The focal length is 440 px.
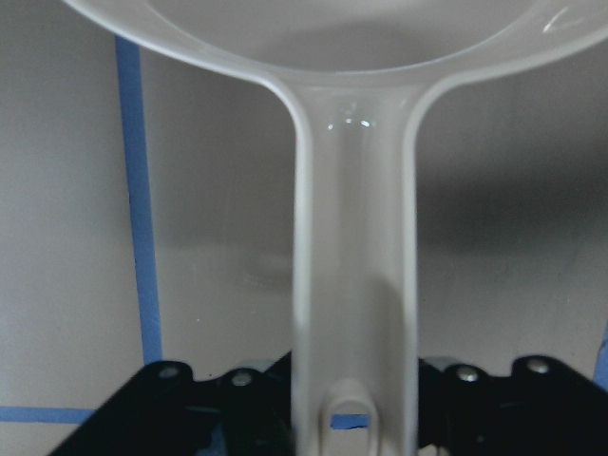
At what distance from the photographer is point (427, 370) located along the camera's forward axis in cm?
11.8

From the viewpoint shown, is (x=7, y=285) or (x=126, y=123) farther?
(x=7, y=285)

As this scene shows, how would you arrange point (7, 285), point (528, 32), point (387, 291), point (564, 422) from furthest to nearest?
point (7, 285) → point (528, 32) → point (387, 291) → point (564, 422)

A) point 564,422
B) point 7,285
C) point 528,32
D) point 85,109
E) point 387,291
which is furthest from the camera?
point 7,285

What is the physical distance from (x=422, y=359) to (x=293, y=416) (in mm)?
39

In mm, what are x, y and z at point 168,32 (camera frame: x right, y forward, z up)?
(-54, 168, 74)

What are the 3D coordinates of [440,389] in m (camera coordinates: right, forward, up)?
(0.032, 0.111, -0.041)

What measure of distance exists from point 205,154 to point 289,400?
0.124 metres

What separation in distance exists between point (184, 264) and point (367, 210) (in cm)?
11.2

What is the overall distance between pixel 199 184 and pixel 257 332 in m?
0.080

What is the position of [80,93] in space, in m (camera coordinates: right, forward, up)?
(-0.101, 0.193, 0.058)

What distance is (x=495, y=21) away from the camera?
17.5 cm

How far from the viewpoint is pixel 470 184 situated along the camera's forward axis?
0.678 feet

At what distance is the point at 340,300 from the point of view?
0.134m

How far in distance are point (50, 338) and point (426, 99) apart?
21.3 cm

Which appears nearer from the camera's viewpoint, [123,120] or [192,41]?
[192,41]

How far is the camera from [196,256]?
0.703 feet

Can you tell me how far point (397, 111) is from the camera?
0.141 metres

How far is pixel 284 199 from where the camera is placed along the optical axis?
0.207 meters

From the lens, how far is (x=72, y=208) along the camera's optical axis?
0.207 metres

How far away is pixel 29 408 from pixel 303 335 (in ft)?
0.657

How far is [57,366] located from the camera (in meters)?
0.230

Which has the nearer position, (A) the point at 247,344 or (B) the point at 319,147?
(B) the point at 319,147
